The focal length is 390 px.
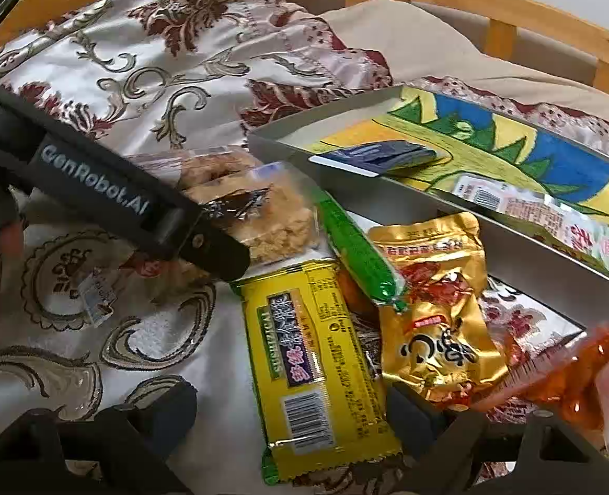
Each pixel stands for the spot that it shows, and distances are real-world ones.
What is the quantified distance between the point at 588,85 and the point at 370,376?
57.2 centimetres

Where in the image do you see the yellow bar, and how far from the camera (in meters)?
(313, 354), 0.171 meters

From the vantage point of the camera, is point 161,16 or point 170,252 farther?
point 161,16

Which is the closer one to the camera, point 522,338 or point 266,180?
point 522,338

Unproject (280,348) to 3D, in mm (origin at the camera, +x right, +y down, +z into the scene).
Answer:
(-11, 46, 175)

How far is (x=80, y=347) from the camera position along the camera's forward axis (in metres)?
0.17

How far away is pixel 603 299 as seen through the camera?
0.16 m

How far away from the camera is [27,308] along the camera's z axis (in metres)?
0.18

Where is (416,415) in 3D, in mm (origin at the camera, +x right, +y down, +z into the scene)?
(34, 50, 106)

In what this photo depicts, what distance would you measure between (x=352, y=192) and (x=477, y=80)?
36.2cm

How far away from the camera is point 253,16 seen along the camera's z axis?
1.751 feet

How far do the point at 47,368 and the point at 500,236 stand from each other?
243 millimetres

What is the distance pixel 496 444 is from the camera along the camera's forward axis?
7.6cm

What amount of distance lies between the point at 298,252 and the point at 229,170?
93 mm

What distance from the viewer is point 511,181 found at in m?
0.31

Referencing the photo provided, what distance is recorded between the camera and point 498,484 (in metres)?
0.05

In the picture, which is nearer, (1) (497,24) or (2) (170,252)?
(2) (170,252)

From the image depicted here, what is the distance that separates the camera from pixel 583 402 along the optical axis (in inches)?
4.83
